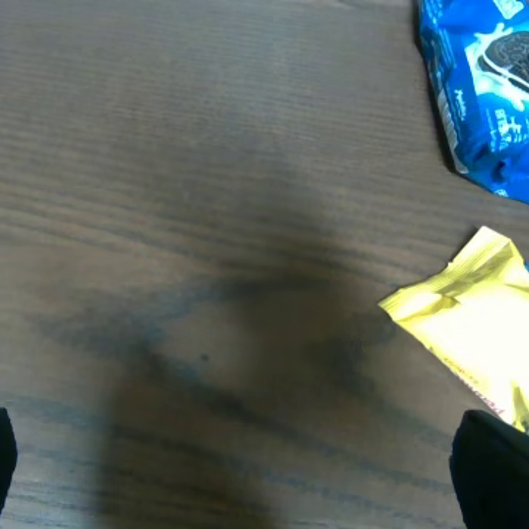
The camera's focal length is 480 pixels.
Question: If y counts upward from the bottom of the image, does max(y of the yellow packet at 479,315, y of the blue Oreo pack) equal the y of the yellow packet at 479,315?
Answer: no

Question: Counting everything to the gripper's right as seen by the camera, is the blue Oreo pack one of the things counted?
Answer: yes

Question: Sweeping your gaze up the frame from its lower edge, which would you notice first, the blue Oreo pack or the yellow packet at 479,315?
Answer: the yellow packet

Question: As seen from the camera, a string stretched from the gripper to the blue Oreo pack would run in which direction, left or right?
Answer: right

